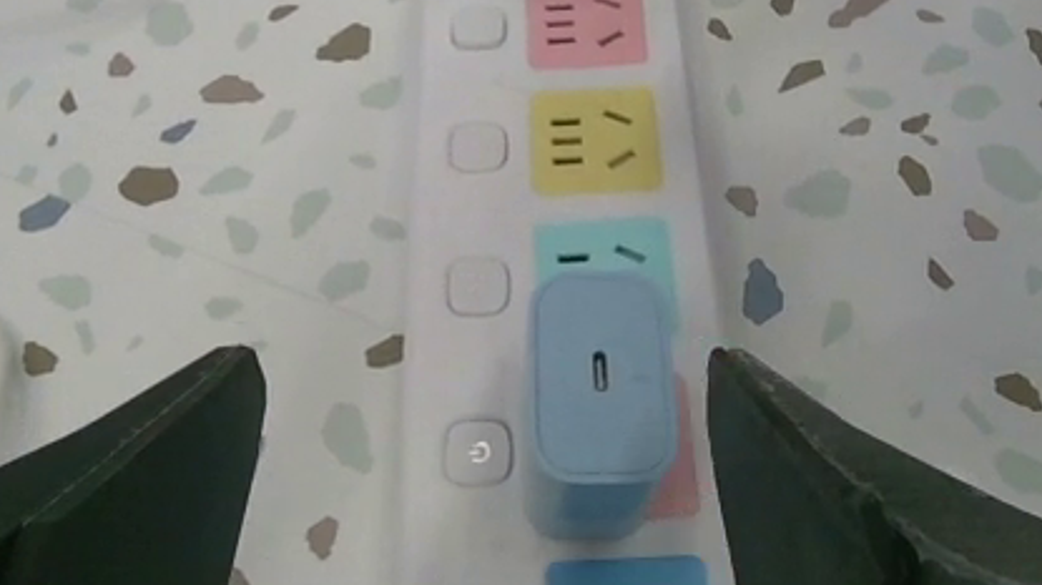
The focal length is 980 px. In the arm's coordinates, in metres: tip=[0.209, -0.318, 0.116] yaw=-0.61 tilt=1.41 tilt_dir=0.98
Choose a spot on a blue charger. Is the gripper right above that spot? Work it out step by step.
Blue charger: pixel (601, 425)
Going straight down, the gripper lands at: (526, 501)
Error right in the image ≈ 0.017 m
Error up in the image ≈ 0.003 m
Image right, in the arm's axes = (cos(yaw), sin(yaw)) = (cos(-0.61), sin(-0.61)) = (0.820, -0.573)
Image up, in the arm's axes = (-sin(yaw), cos(yaw)) = (0.573, 0.820)
Move = error right * image right + error up * image up = 0.017 * (0.820, -0.573) + 0.003 * (0.573, 0.820) = (0.016, -0.007) m
Target = tip + move = (0.209, -0.318) + (0.016, -0.007) = (0.225, -0.325) m
Distance to move = sqrt(0.016^2 + (-0.007)^2) = 0.017 m
Lined up (within 0.02 m)? 0.017 < 0.02, so yes
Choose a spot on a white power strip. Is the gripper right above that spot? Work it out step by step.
White power strip: pixel (523, 48)
Going straight down, the gripper lands at: (526, 501)
Error right in the image ≈ -0.001 m
Error up in the image ≈ 0.130 m
Image right, in the arm's axes = (cos(yaw), sin(yaw)) = (cos(-0.61), sin(-0.61)) = (0.820, -0.573)
Image up, in the arm's axes = (-sin(yaw), cos(yaw)) = (0.573, 0.820)
Move = error right * image right + error up * image up = -0.001 * (0.820, -0.573) + 0.130 * (0.573, 0.820) = (0.074, 0.107) m
Target = tip + move = (0.209, -0.318) + (0.074, 0.107) = (0.283, -0.211) m
Distance to move = sqrt(0.074^2 + 0.107^2) = 0.130 m
Lined up (within 0.02 m)? 0.130 >= 0.02, so no
